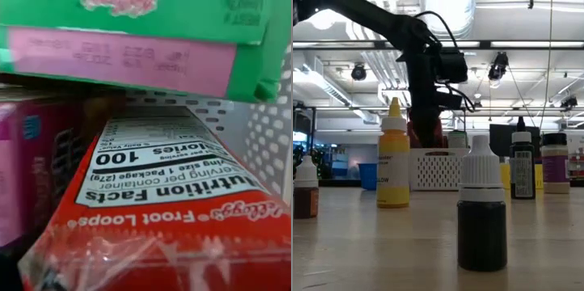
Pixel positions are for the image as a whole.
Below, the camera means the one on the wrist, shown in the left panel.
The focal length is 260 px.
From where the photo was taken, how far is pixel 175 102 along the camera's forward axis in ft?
0.588

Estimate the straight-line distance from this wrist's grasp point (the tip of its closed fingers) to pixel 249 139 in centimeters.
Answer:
9.7

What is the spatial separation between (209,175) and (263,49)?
1.20 inches

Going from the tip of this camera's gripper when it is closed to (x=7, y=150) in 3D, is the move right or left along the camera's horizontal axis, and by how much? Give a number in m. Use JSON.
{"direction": "left", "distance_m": 0.043}

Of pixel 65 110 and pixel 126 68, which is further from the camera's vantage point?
pixel 65 110

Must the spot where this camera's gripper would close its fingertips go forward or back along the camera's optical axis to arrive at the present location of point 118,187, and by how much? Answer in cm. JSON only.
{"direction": "back", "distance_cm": 4.9}

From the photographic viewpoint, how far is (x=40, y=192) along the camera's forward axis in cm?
8.7

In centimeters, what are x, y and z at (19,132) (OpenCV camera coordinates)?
(-3.9, -0.4, 7.8)

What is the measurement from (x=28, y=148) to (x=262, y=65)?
6.9cm

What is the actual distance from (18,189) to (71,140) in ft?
0.110

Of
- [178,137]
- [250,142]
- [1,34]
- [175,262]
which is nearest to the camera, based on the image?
[175,262]

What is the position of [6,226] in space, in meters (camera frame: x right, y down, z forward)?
(-0.044, 0.026, 0.079)

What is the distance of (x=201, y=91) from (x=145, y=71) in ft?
0.045

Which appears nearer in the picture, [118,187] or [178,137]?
[118,187]

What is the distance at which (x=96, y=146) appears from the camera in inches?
3.41

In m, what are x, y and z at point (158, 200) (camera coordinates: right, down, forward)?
(0.003, 0.012, 0.056)

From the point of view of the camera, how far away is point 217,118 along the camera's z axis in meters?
0.180

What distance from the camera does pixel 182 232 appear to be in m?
0.047

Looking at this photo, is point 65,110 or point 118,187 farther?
point 65,110

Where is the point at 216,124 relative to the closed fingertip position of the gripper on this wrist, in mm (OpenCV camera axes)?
(45, -35, 72)

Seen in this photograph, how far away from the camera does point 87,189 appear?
6.2 cm

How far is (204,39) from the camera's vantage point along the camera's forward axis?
0.056 metres

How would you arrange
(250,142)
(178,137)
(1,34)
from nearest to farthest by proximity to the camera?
(1,34)
(178,137)
(250,142)

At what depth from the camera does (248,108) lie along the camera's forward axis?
175mm

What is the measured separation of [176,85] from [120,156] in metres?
0.028

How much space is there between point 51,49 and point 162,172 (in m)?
0.042

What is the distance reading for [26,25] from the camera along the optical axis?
6.4 centimetres
